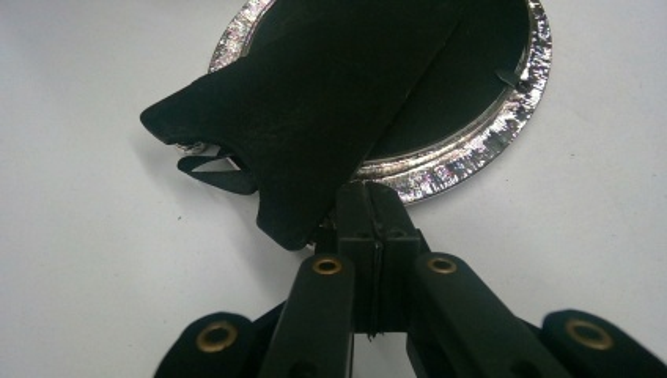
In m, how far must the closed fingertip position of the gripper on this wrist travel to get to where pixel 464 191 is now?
0.041

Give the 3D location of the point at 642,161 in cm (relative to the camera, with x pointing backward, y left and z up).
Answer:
(-13.6, -12.4, 1.1)

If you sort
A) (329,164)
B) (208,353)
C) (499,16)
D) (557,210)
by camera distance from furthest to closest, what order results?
(499,16)
(557,210)
(329,164)
(208,353)

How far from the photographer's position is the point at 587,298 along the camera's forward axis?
0.110 m

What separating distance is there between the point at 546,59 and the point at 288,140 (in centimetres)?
10.5

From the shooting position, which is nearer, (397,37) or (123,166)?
(123,166)

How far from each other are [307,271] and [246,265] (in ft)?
0.152

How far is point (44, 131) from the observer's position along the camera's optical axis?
0.402 feet

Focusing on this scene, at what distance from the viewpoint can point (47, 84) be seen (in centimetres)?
13.2

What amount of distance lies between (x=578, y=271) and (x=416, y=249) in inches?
3.09

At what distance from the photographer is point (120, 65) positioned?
139mm

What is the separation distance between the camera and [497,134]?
4.44 inches

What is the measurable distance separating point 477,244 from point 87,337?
12.1 cm

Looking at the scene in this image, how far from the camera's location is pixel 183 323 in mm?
98

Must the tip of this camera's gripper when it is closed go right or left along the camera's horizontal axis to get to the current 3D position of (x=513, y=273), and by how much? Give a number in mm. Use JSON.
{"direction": "right", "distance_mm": 51}

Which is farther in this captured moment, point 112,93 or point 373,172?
point 112,93

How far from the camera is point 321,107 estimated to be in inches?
4.56

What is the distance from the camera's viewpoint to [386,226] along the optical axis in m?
0.077

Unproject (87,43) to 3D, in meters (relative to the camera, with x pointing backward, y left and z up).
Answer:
(-0.143, 0.104, 0.061)

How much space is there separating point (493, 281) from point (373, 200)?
0.177 ft

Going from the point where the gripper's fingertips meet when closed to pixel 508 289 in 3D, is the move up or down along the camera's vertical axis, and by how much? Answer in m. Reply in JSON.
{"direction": "down", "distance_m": 0.026}

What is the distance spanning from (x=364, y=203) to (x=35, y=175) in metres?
0.112

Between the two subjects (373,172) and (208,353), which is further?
(373,172)

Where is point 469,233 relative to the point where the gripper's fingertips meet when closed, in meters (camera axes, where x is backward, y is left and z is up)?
(-0.005, -0.038, -0.009)

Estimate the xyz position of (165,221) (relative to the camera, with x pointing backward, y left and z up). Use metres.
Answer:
(-0.111, 0.054, -0.011)

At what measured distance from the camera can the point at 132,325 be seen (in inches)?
3.81

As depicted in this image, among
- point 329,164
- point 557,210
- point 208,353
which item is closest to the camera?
point 208,353
